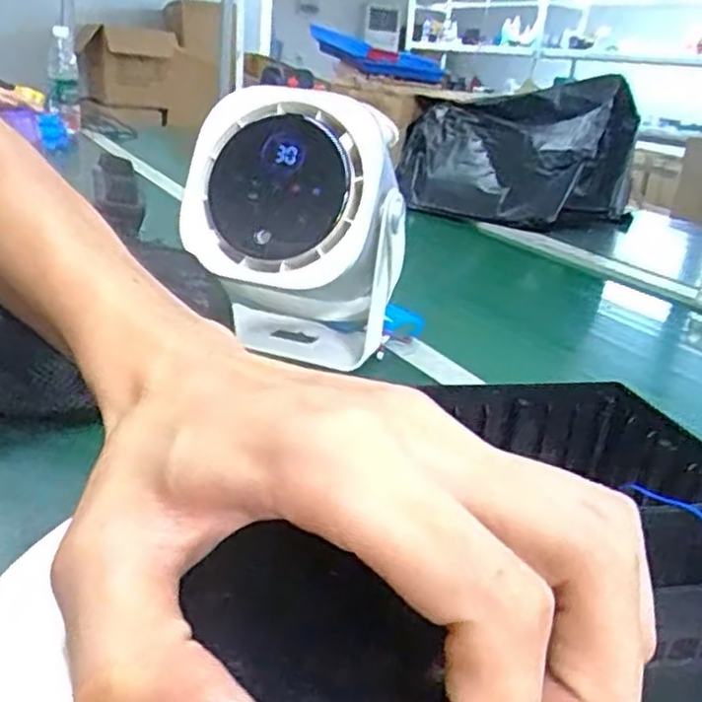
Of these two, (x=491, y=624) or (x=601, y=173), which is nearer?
(x=491, y=624)

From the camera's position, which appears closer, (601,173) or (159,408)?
(159,408)

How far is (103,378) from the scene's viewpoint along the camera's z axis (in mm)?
201

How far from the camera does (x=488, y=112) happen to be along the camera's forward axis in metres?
1.279

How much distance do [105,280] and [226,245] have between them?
31.6cm

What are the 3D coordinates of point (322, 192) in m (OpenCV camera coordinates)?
(-0.020, -0.113, 0.530)

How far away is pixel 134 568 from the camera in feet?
0.465

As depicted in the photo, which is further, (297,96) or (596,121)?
(596,121)

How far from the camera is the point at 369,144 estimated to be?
0.522m

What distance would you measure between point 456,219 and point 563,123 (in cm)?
25.7

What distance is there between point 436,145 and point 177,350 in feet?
3.865

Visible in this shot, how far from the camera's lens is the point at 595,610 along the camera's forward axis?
134 millimetres

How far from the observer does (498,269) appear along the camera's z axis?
114.2cm

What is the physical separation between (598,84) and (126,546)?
122.2 cm

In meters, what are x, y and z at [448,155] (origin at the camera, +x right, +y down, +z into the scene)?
(0.170, -0.342, 1.295)

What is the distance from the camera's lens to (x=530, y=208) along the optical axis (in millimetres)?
1225

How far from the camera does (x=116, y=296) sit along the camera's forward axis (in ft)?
0.730

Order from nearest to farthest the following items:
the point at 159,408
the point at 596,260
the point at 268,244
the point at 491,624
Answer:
the point at 491,624 < the point at 159,408 < the point at 268,244 < the point at 596,260

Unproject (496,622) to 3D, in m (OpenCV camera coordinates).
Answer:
(0.024, 0.044, 0.120)

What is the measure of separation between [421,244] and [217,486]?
3.734 ft

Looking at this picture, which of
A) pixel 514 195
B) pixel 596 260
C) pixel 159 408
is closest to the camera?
pixel 159 408

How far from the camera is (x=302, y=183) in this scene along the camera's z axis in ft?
1.719

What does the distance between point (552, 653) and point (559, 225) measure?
46.26 inches
